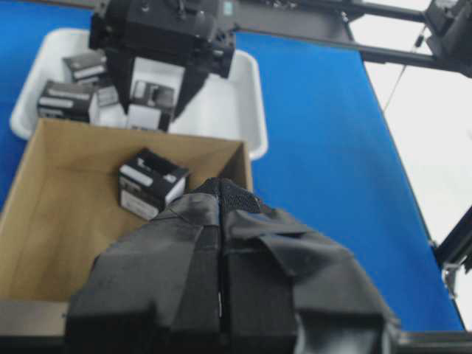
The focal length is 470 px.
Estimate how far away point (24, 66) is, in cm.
64.9
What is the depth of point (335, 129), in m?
0.674
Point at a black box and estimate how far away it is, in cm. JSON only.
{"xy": [151, 181], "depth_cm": 47.7}
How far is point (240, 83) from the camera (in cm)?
69.3
